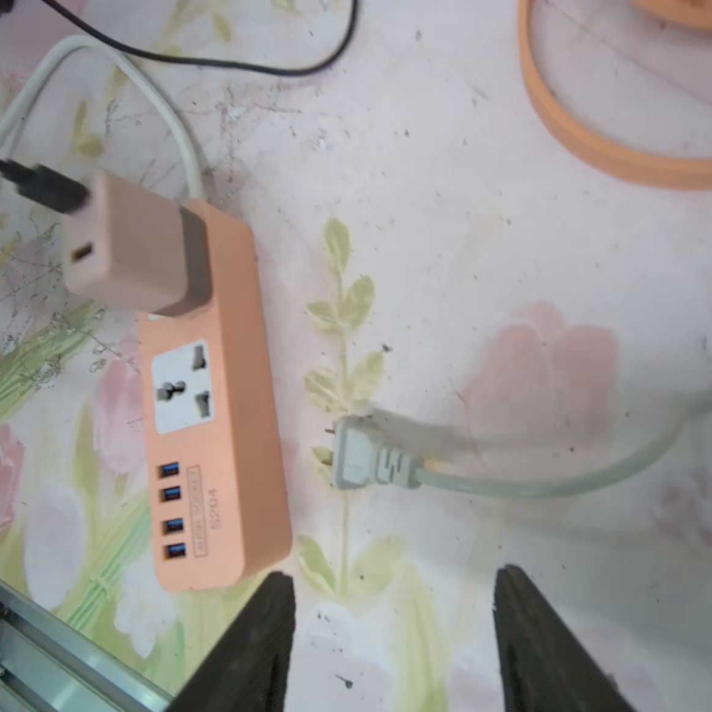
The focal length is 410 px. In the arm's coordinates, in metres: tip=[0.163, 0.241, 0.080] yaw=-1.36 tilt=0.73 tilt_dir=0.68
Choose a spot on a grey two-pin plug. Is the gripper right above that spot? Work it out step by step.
Grey two-pin plug: pixel (368, 460)
Going straight down, the gripper lands at: (459, 527)
Error right in the image ≈ -0.030 m
Error up in the image ≈ 0.024 m
Image right, in the arm's axes = (cos(yaw), sin(yaw)) = (cos(-1.36), sin(-1.36)) = (0.209, -0.978)
Image up, in the arm's axes = (-sin(yaw), cos(yaw)) = (0.978, 0.209)
Move = error right × image right + error up × image up = -0.030 × (0.209, -0.978) + 0.024 × (0.978, 0.209) = (0.017, 0.034) m
New position = tip + move = (0.163, 0.241) + (0.017, 0.034) = (0.180, 0.275) m
Length of the move = √(0.017² + 0.034²) = 0.038 m
Lined up (within 0.02 m)? 0.038 ≥ 0.02, so no
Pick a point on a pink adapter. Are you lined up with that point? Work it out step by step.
Pink adapter: pixel (127, 254)
Going straight down, the gripper lands at: (459, 527)
Error right in the image ≈ -0.103 m
Error up in the image ≈ 0.092 m
Image right, in the arm's axes = (cos(yaw), sin(yaw)) = (cos(-1.36), sin(-1.36)) = (0.209, -0.978)
Image up, in the arm's axes = (-sin(yaw), cos(yaw)) = (0.978, 0.209)
Move = error right × image right + error up × image up = -0.103 × (0.209, -0.978) + 0.092 × (0.978, 0.209) = (0.068, 0.120) m
New position = tip + move = (0.163, 0.241) + (0.068, 0.120) = (0.231, 0.361) m
Length of the move = √(0.068² + 0.120²) = 0.138 m
Lined up (within 0.02 m)? 0.138 ≥ 0.02, so no
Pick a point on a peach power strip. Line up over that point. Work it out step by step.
Peach power strip: pixel (247, 411)
Going straight down, the gripper lands at: (459, 527)
Error right in the image ≈ -0.088 m
Error up in the image ≈ 0.041 m
Image right, in the arm's axes = (cos(yaw), sin(yaw)) = (cos(-1.36), sin(-1.36)) = (0.209, -0.978)
Image up, in the arm's axes = (-sin(yaw), cos(yaw)) = (0.978, 0.209)
Move = error right × image right + error up × image up = -0.088 × (0.209, -0.978) + 0.041 × (0.978, 0.209) = (0.022, 0.095) m
New position = tip + move = (0.163, 0.241) + (0.022, 0.095) = (0.185, 0.336) m
Length of the move = √(0.022² + 0.095²) = 0.098 m
Already lined up (within 0.02 m)? 0.098 ≥ 0.02, so no
